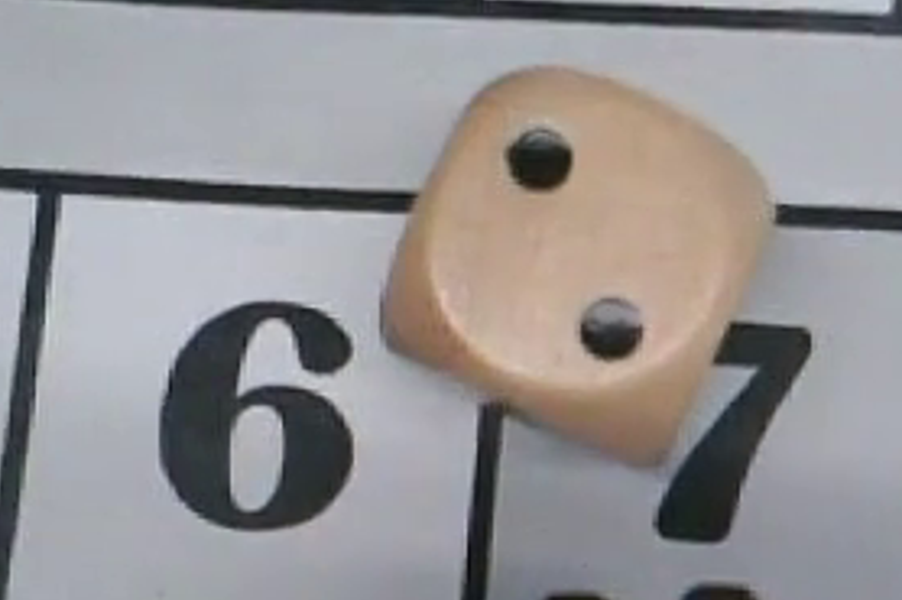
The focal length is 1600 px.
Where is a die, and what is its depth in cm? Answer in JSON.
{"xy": [572, 290], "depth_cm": 13.4}
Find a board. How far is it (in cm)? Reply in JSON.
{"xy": [371, 30], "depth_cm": 16.7}
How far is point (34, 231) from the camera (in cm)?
16.3
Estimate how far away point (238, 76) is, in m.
0.166
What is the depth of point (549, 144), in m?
0.137
